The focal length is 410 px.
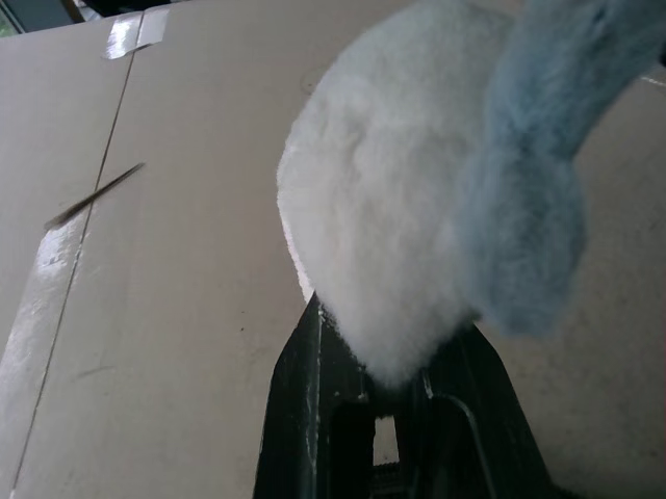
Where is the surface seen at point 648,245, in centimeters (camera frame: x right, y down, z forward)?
(14.1, -0.3, 18.4)

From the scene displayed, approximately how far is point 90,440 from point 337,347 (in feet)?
0.49

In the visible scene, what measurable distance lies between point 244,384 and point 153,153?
0.598 feet

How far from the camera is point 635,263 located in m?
0.18

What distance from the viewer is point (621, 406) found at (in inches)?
5.68

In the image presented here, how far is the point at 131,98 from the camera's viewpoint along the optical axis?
1.061ft

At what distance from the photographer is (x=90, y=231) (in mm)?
235

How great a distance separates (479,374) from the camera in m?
0.06

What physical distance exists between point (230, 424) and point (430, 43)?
0.14m

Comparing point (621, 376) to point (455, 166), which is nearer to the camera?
point (455, 166)

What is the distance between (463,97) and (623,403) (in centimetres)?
14.1

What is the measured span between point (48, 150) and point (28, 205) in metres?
0.06

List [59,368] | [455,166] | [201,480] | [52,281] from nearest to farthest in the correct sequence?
[455,166] < [201,480] < [59,368] < [52,281]

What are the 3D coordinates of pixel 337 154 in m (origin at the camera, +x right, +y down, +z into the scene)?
(0.001, -0.016, 0.065)

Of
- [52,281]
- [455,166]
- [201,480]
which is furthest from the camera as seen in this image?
[52,281]

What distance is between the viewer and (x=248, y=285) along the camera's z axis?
0.20 metres

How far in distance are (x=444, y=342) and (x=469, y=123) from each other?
0.107ft

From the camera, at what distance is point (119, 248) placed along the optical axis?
8.81 inches

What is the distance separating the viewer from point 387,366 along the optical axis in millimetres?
61

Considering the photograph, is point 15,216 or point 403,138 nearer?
point 403,138

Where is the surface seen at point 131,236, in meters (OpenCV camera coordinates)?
(-0.112, -0.009, 0.228)

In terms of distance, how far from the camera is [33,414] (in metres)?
0.17

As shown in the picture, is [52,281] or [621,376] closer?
[621,376]
